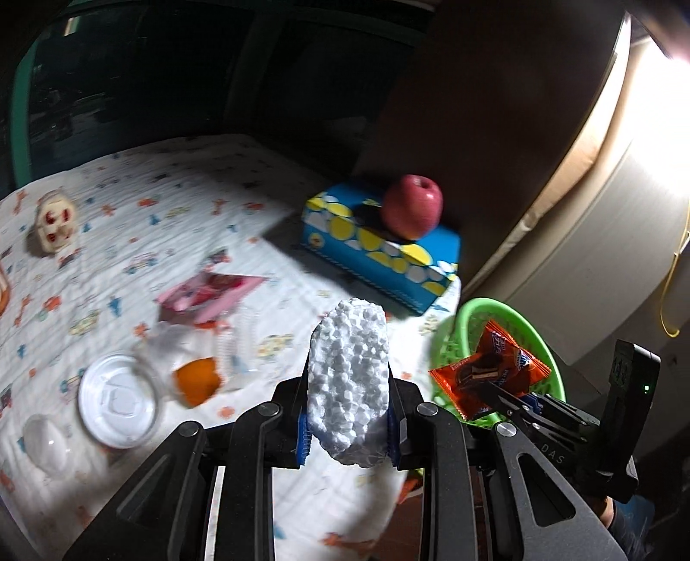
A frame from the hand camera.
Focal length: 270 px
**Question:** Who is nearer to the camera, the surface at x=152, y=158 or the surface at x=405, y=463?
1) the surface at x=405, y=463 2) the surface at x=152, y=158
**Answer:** 1)

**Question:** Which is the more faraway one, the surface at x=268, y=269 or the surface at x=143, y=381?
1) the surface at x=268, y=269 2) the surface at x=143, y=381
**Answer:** 1)

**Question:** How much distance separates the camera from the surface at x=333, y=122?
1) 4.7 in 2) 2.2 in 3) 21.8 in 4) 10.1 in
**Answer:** 3)

